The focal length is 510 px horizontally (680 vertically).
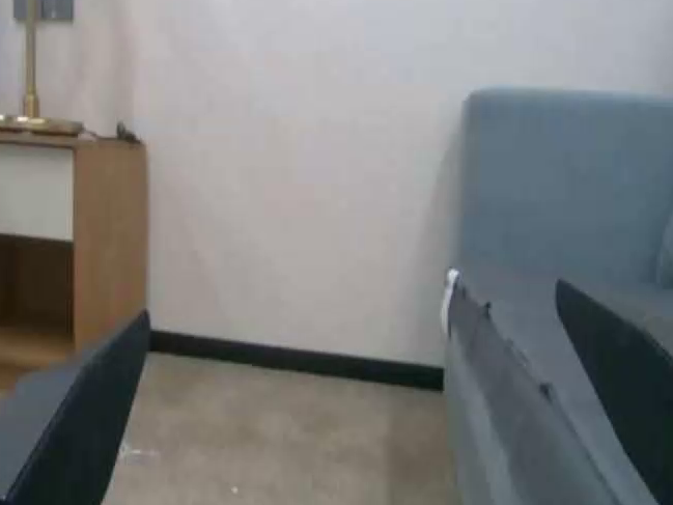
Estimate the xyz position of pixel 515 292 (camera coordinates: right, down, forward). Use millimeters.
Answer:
(266, 45, 772)

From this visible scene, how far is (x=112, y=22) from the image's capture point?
133.7 cm

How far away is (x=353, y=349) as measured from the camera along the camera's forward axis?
1.36 m

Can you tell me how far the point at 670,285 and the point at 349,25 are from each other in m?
0.81

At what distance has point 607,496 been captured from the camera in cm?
31.8

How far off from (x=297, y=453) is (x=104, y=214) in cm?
60.4

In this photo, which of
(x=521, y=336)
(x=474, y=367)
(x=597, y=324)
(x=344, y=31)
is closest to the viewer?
(x=597, y=324)

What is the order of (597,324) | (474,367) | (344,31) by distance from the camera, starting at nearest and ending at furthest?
(597,324)
(474,367)
(344,31)

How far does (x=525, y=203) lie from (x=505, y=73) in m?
0.28

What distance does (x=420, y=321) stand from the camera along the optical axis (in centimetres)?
133.7

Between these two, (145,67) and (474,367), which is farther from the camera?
(145,67)

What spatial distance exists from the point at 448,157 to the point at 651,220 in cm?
44.6

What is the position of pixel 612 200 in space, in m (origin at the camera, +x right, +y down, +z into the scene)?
(0.569, -0.081, 1.078)

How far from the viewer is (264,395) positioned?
1228mm

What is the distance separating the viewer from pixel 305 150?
1.32 m

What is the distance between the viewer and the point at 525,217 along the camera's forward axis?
43.66 inches

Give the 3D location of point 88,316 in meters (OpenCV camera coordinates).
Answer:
(-0.553, 0.107, 1.114)

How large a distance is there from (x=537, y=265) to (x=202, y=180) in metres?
0.84

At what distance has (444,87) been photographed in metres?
1.27

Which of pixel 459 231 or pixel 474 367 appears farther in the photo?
pixel 459 231

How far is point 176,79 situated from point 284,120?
0.30 metres

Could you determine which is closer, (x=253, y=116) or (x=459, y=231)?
(x=459, y=231)

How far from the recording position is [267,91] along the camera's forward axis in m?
1.31
